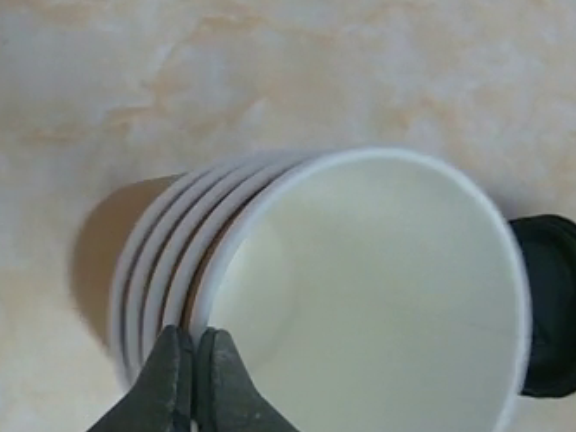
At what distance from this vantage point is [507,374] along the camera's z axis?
0.595ft

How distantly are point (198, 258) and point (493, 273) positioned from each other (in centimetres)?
7.3

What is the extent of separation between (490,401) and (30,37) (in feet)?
0.752

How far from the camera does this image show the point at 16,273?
11.82 inches

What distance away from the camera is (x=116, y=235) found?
32.0cm

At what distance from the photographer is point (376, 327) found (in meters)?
0.215

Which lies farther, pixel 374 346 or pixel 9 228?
pixel 9 228

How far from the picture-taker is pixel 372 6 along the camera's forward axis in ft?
1.269

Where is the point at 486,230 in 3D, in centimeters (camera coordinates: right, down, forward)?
(4.5, 0.4, 17.9)

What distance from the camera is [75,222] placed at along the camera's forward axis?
31.3 cm

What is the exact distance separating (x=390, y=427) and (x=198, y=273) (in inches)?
2.99

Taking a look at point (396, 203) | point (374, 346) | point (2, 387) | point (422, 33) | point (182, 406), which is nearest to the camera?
point (182, 406)

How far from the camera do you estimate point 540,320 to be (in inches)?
16.10

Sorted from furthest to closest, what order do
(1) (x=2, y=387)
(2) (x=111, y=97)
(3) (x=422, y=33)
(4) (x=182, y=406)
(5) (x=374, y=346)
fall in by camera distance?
(3) (x=422, y=33), (2) (x=111, y=97), (1) (x=2, y=387), (5) (x=374, y=346), (4) (x=182, y=406)

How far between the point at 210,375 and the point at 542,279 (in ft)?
1.075

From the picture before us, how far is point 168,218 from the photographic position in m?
0.177

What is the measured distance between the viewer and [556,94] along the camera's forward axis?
450 mm

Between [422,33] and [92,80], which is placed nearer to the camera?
[92,80]

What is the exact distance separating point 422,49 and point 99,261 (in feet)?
0.665

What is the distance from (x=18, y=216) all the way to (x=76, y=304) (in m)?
0.045

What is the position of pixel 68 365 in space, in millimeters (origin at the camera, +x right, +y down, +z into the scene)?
(-95, 65, 311)

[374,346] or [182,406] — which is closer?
[182,406]

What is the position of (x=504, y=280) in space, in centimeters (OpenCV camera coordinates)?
(5.0, 1.6, 18.2)
